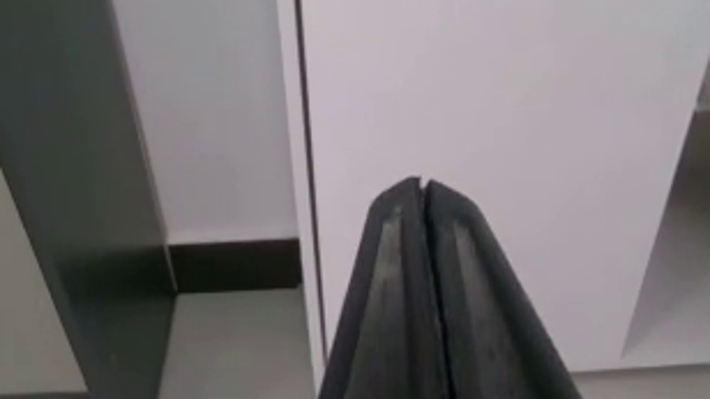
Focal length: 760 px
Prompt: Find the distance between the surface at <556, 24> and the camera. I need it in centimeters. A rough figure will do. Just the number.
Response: 41

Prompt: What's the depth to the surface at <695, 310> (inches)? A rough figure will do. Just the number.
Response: 24

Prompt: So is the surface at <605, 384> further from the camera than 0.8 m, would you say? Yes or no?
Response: no

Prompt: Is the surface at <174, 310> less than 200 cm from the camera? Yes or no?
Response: yes

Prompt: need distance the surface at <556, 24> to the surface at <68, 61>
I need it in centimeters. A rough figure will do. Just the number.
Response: 35

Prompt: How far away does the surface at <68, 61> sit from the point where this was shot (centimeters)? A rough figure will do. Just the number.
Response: 55

